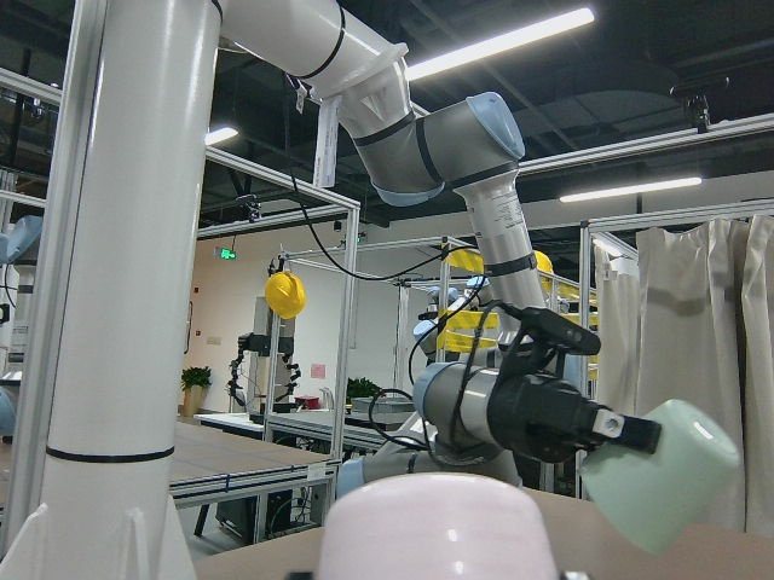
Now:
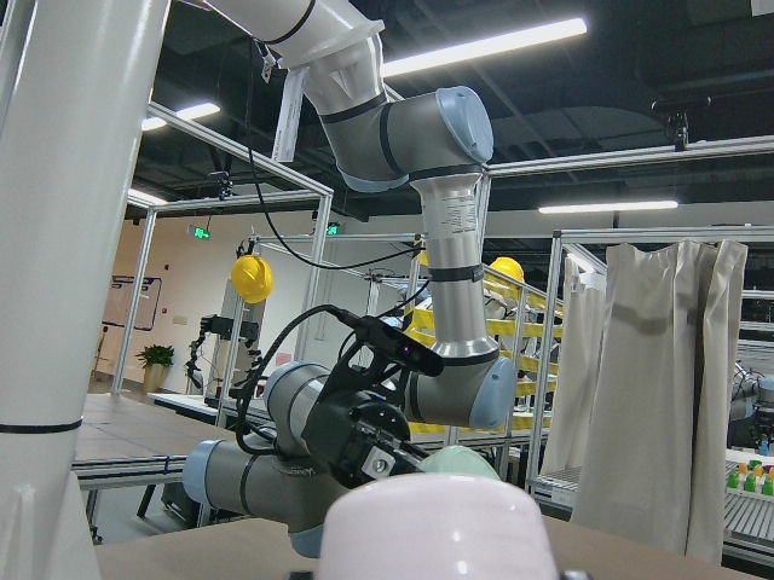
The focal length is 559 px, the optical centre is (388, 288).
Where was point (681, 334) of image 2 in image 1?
[720, 312]
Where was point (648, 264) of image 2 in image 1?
[680, 245]
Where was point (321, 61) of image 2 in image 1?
[352, 88]
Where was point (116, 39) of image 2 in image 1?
[175, 95]
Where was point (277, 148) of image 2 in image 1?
[318, 174]
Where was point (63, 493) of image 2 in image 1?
[165, 514]
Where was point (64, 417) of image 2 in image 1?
[159, 445]
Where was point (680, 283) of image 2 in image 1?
[714, 262]
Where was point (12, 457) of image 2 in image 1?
[122, 484]
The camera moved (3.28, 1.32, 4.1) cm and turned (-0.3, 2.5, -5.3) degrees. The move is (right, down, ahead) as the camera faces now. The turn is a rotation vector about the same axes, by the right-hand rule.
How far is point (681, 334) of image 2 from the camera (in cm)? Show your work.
In image 1: (720, 312)
Lens distortion: small
With the camera's turn undone = (720, 312) rotated by (0.3, -2.5, 5.3) degrees = (684, 337)
Shift in x = 684 - 681 = 3 px, too small to triangulate
Estimated depth ≈ 175.1 cm
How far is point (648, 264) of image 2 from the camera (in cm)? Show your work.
In image 1: (680, 245)
Lens distortion: small
With the camera's turn undone = (680, 245) rotated by (0.3, -2.5, 5.3) degrees = (653, 268)
Shift in x = 653 - 648 = 5 px, too small to triangulate
Estimated depth ≈ 190.3 cm
